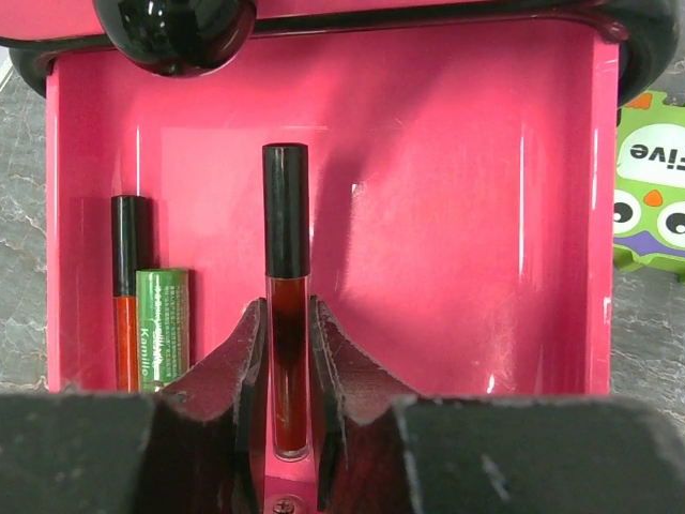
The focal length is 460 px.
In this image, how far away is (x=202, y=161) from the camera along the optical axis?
6.72 inches

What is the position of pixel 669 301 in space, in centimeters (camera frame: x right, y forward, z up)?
(12.8, 19.5, -1.8)

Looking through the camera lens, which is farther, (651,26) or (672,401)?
(672,401)

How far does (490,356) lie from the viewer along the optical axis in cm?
14.8

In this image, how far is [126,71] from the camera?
6.60 inches

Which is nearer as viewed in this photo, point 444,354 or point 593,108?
point 593,108

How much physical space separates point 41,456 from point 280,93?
0.499 ft

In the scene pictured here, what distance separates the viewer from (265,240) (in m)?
0.134

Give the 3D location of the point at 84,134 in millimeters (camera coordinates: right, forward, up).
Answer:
(-95, 160, 45)

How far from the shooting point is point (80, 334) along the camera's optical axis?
0.161 m

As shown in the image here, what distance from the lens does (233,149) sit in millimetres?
168

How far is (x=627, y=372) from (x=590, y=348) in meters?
0.096

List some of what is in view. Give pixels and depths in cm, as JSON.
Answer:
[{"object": "green tube", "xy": [163, 321], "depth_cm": 16.1}, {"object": "orange-red tube", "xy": [125, 290], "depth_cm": 16.8}, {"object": "black cap", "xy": [287, 214], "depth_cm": 12.9}]

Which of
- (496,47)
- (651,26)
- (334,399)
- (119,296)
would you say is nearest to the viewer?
(334,399)

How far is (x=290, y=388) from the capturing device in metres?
0.146

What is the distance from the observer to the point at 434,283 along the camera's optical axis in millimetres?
152

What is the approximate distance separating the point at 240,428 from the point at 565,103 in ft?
0.389

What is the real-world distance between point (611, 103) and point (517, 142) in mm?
32
